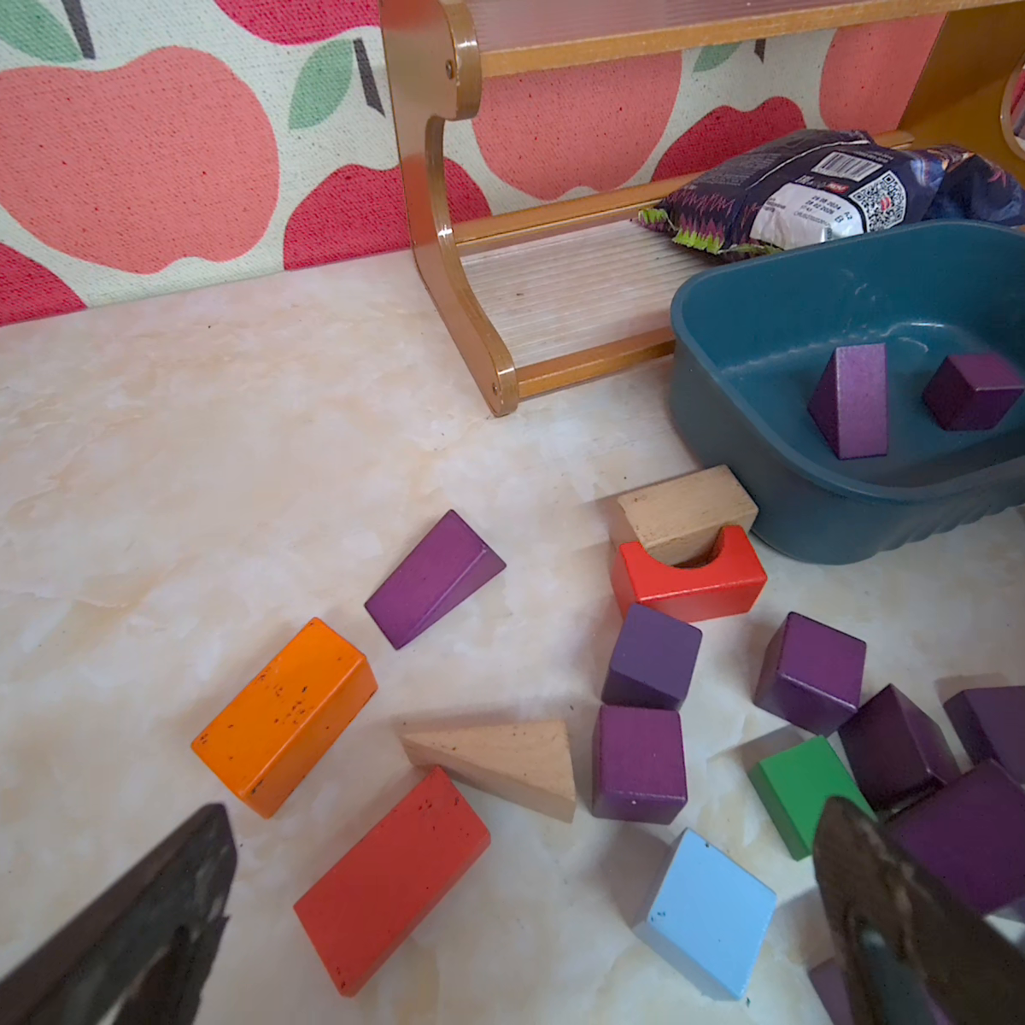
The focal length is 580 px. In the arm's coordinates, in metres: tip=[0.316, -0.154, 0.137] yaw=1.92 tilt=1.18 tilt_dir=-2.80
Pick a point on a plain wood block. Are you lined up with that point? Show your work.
Plain wood block: at (512, 759)
Spot straight below the gripper: (518, 928)
Error right in the image ≈ -0.002 m
Error up in the image ≈ 0.042 m
Image right, in the arm's axes = (cos(yaw), sin(yaw)) = (cos(1.92), sin(1.92)) = (-0.342, 0.940)
Image up, in the arm's axes = (-sin(yaw), cos(yaw)) = (-0.940, -0.342)
Move = error right * image right + error up * image up = -0.002 * (-0.342, 0.940) + 0.042 * (-0.940, -0.342) = (-0.039, -0.016) m
Goal = tip + move = (0.316, -0.154) + (-0.039, -0.016) = (0.277, -0.170) m
Length of the move = sqrt((-0.039)^2 + (-0.016)^2) = 0.042 m
Lined up (within 0.02 m)? 0.042 >= 0.02, so no
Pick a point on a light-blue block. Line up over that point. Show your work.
Light-blue block: at (706, 920)
Spot straight below the gripper: (518, 928)
Error right in the image ≈ 0.055 m
Error up in the image ≈ -0.002 m
Image right, in the arm's axes = (cos(yaw), sin(yaw)) = (cos(1.92), sin(1.92)) = (-0.342, 0.940)
Image up, in the arm's axes = (-sin(yaw), cos(yaw)) = (-0.940, -0.342)
Move = error right * image right + error up * image up = 0.055 * (-0.342, 0.940) + (-0.002) * (-0.940, -0.342) = (-0.017, 0.052) m
Goal = tip + move = (0.316, -0.154) + (-0.017, 0.052) = (0.299, -0.102) m
Length of the move = sqrt((-0.017)^2 + 0.052^2) = 0.055 m
Already lined up (within 0.02 m)? 0.055 >= 0.02, so no
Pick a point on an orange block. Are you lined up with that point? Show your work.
Orange block: at (262, 745)
Spot straight below the gripper: (518, 928)
Error right in the image ≈ -0.089 m
Error up in the image ≈ 0.047 m
Image right, in the arm's axes = (cos(yaw), sin(yaw)) = (cos(1.92), sin(1.92)) = (-0.342, 0.940)
Image up, in the arm's axes = (-sin(yaw), cos(yaw)) = (-0.940, -0.342)
Move = error right * image right + error up * image up = -0.089 * (-0.342, 0.940) + 0.047 * (-0.940, -0.342) = (-0.014, -0.100) m
Goal = tip + move = (0.316, -0.154) + (-0.014, -0.100) = (0.302, -0.254) m
Length of the move = sqrt((-0.014)^2 + (-0.100)^2) = 0.101 m
Lined up (within 0.02 m)? 0.101 >= 0.02, so no
